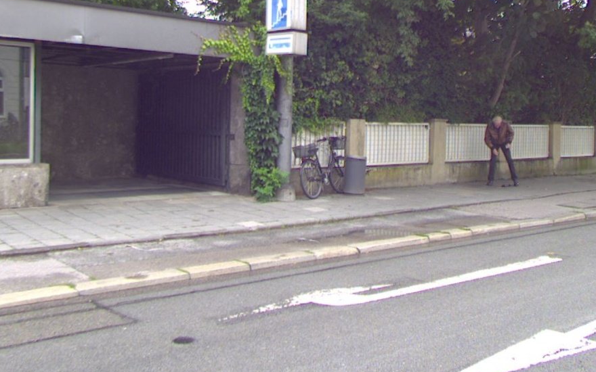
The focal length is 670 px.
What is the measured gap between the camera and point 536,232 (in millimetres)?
10245

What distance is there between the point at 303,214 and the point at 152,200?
8.32 feet

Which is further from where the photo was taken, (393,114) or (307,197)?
(393,114)

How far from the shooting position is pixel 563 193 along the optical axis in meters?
15.0

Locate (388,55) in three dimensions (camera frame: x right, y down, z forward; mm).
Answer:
(1894, -2628, 13905)

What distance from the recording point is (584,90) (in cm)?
1970

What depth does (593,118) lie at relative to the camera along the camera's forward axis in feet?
69.2

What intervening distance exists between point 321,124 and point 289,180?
6.18ft

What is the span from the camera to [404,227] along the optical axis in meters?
10.2

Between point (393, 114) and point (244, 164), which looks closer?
point (244, 164)

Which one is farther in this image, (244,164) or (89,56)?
(89,56)

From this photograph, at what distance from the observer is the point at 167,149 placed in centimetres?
1416

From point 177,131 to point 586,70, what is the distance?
40.5ft

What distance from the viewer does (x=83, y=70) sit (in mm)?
14455

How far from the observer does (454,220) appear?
35.8 feet

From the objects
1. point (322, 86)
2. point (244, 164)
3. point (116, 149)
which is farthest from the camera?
point (116, 149)

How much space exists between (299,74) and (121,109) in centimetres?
468

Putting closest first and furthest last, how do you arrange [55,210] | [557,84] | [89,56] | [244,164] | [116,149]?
1. [55,210]
2. [244,164]
3. [89,56]
4. [116,149]
5. [557,84]

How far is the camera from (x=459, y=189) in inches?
580

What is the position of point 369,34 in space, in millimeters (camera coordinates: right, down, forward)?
(1469, -2983, 13573)

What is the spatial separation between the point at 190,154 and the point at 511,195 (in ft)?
22.0

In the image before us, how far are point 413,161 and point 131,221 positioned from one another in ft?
25.7

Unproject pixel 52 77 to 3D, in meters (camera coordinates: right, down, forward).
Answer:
(-5.20, -2.21, 14.04)
